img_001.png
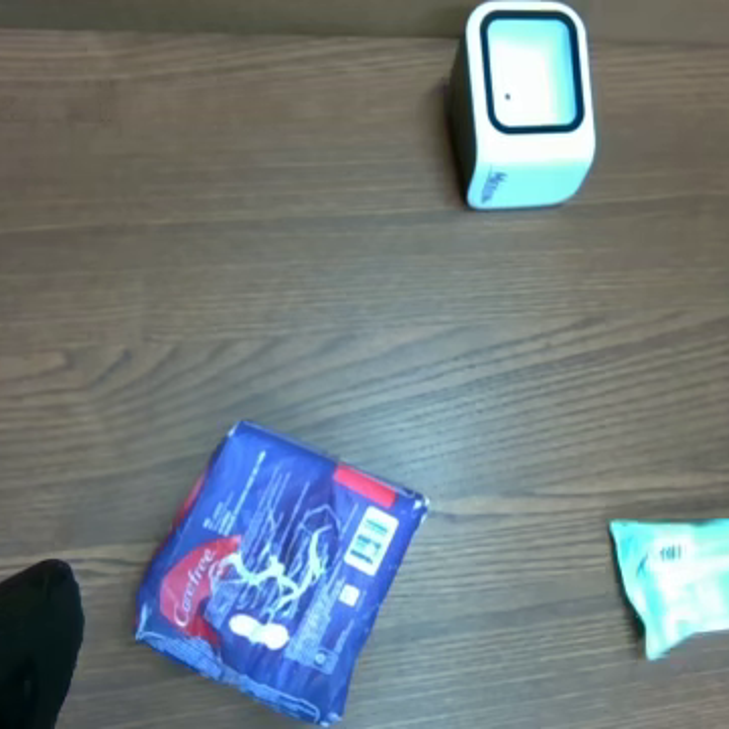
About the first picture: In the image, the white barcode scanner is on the right.
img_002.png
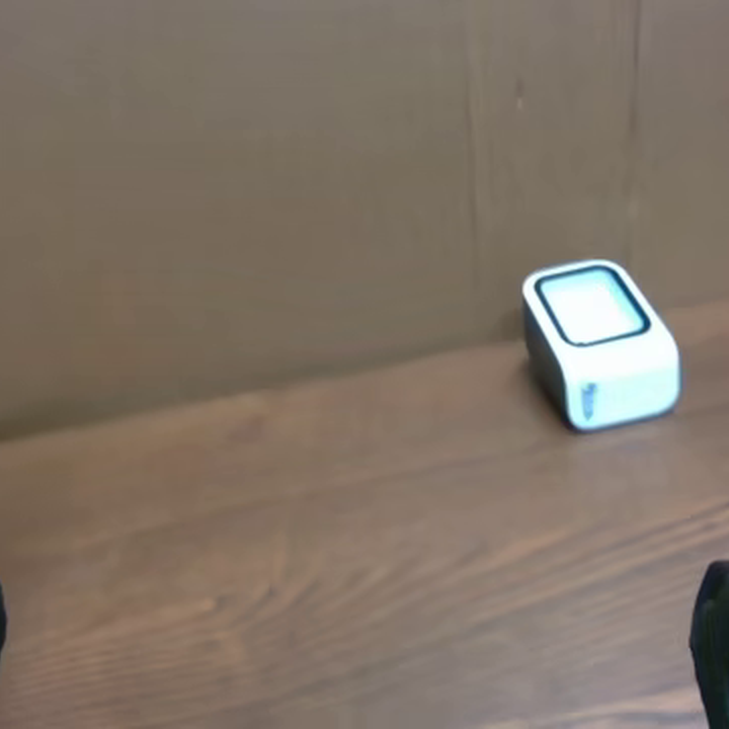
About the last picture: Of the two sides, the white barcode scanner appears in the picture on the right.
